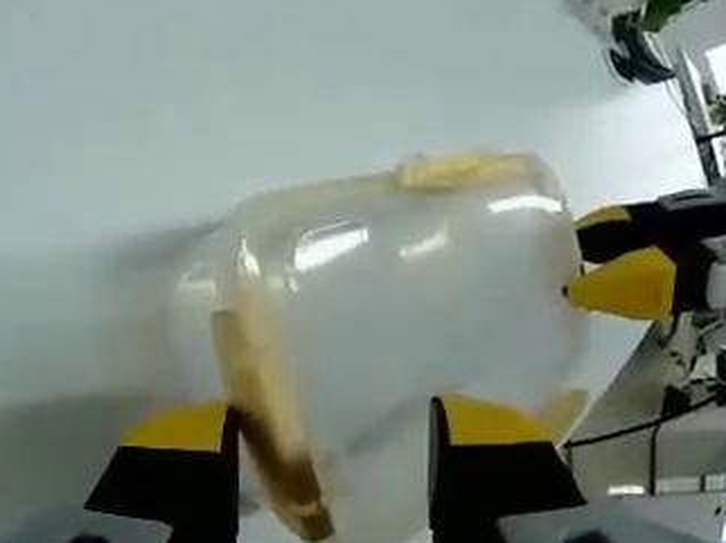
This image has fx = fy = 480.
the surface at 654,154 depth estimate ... 28.3 inches
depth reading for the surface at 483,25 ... 13.5 inches
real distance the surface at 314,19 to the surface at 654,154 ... 29.2 inches
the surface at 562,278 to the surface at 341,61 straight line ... 6.0 inches
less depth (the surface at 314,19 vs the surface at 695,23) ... The surface at 314,19
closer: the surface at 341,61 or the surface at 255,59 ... The surface at 255,59
